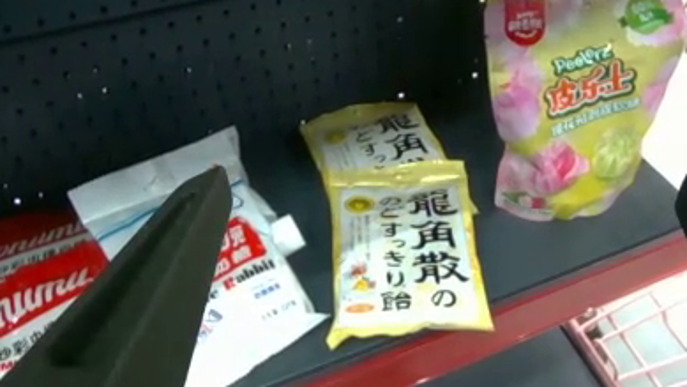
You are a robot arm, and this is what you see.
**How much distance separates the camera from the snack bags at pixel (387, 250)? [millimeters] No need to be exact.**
I'd estimate 493 mm.

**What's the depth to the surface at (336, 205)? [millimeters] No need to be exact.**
542 mm, roughly.

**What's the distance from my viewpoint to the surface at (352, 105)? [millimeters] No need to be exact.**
I'd say 656 mm.

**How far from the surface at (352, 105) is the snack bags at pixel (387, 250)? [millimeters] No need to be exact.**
The distance is about 221 mm.

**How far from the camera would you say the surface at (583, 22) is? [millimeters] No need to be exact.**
I'd say 452 mm.

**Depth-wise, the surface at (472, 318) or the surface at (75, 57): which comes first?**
Looks like the surface at (472, 318).

